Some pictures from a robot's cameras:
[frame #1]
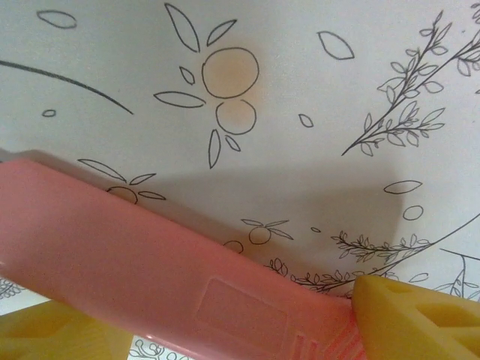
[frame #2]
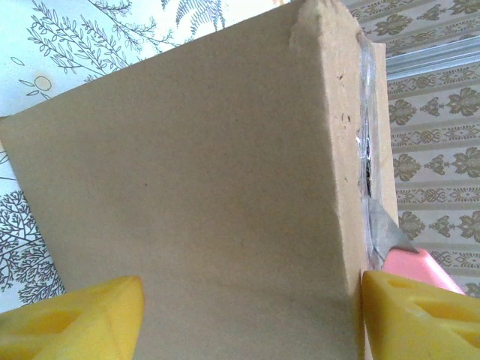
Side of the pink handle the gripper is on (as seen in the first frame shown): right
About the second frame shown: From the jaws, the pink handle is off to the right as seen in the photo.
